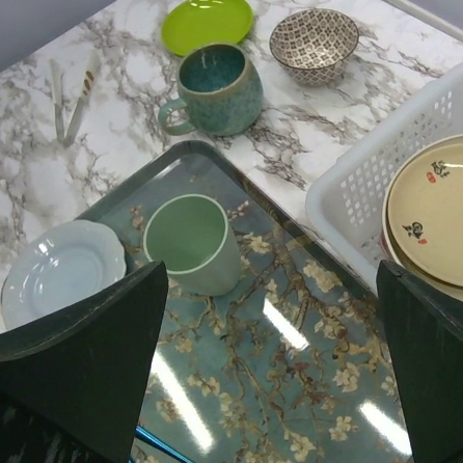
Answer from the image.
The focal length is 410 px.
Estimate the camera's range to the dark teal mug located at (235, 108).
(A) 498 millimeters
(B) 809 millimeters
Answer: A
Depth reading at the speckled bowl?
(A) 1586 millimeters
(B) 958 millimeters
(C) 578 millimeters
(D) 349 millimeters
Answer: C
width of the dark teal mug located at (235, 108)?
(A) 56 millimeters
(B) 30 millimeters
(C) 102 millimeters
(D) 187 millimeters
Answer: C
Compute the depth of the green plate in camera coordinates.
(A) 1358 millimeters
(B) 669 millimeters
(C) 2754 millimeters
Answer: B
